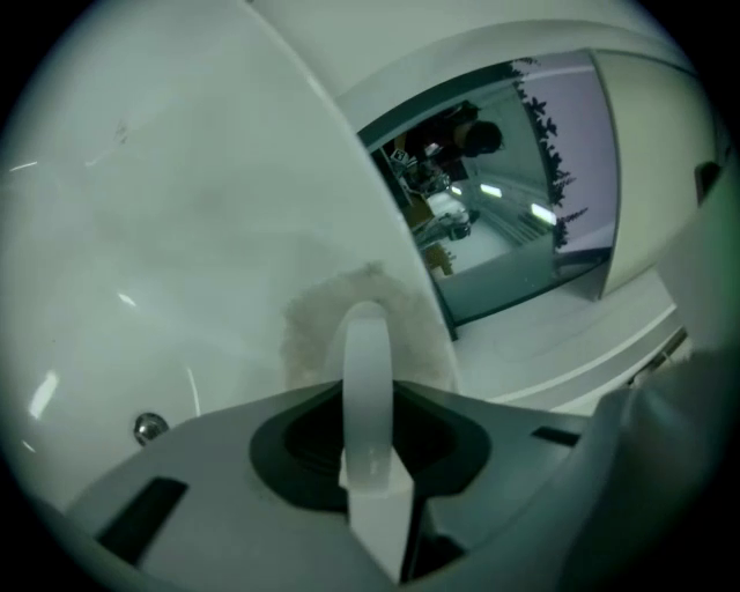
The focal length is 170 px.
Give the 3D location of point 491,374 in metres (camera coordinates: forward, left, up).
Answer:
(0.538, -0.453, -0.295)

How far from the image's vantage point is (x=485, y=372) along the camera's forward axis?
1.829 feet

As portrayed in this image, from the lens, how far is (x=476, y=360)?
61.2 cm

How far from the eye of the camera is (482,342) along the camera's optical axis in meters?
0.642

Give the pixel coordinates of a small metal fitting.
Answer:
[147,427]

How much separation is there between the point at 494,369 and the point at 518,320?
236mm

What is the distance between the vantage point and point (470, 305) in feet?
2.590

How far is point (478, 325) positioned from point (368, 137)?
86.0 centimetres

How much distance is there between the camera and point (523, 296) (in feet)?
2.088

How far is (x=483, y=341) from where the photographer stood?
2.108ft

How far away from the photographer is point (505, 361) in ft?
1.752

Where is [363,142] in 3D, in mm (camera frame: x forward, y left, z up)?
(469, 22, 509)

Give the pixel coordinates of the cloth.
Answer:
(310, 325)

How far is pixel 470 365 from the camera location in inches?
24.16
